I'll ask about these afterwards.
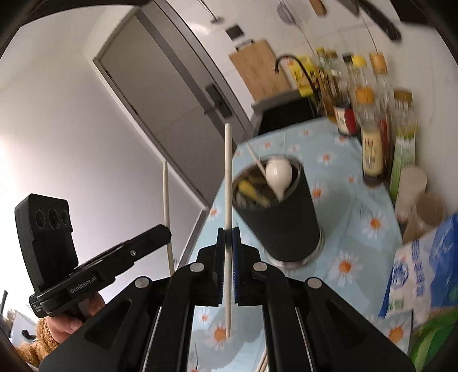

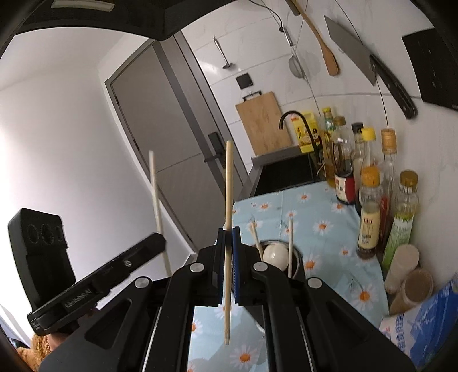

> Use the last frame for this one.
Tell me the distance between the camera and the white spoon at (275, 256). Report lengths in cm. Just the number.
23.5
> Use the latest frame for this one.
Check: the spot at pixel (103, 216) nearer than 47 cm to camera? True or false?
false
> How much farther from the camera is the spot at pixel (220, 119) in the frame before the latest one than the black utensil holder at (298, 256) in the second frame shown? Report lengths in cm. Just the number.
102.9
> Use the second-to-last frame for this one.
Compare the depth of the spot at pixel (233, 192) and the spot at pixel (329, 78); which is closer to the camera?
spot at pixel (233, 192)
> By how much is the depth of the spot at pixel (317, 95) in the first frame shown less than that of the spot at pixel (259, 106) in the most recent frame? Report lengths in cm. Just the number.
24.1
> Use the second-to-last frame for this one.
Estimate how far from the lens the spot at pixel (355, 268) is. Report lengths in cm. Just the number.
20.1
